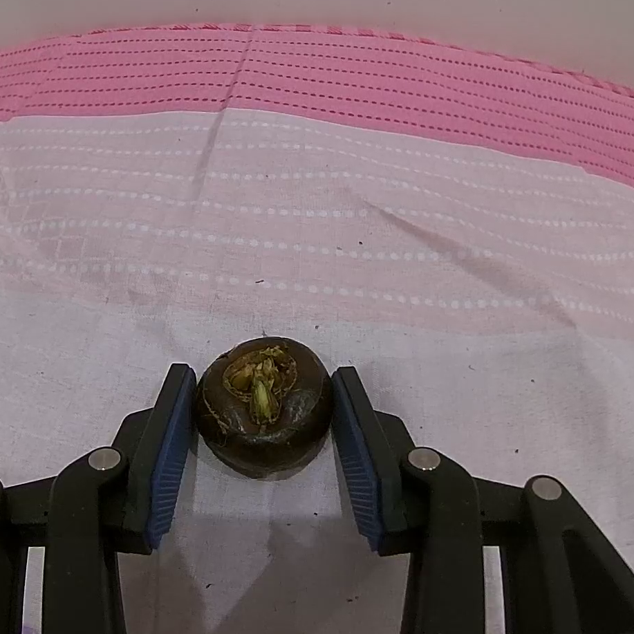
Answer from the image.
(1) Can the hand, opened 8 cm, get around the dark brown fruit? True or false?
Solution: true
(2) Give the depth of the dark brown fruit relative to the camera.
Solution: 10.2 cm
